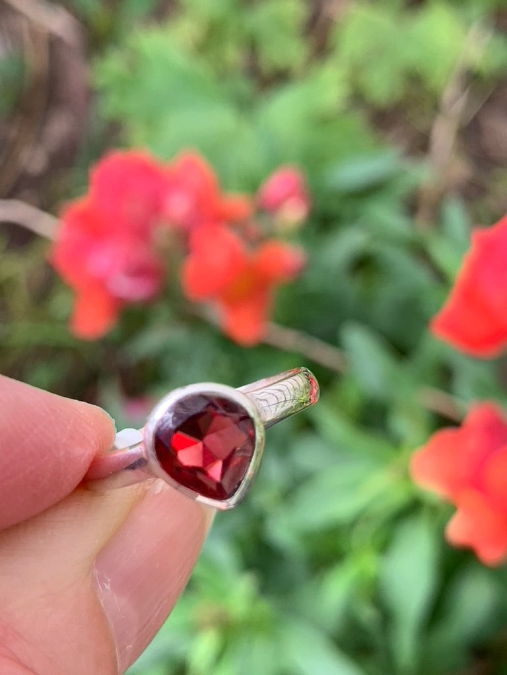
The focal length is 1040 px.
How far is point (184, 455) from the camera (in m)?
0.09
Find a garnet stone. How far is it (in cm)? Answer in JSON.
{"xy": [206, 444], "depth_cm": 8.8}
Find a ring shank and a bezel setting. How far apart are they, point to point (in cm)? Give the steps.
Ring shank: at (261, 394), depth ≈ 8.8 cm
Bezel setting: at (210, 393), depth ≈ 8.7 cm
Offset across the image ≈ 0.4 cm
Depth offset = 8.8 − 8.7 = 0.1 cm
Total distance = √(offset across the image² + depth offset²) = √(0.4² + 0.1²) = 0.4 cm
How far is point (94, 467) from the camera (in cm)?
10.1
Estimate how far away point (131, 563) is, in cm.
11.0
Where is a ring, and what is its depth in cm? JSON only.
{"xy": [204, 439], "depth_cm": 8.8}
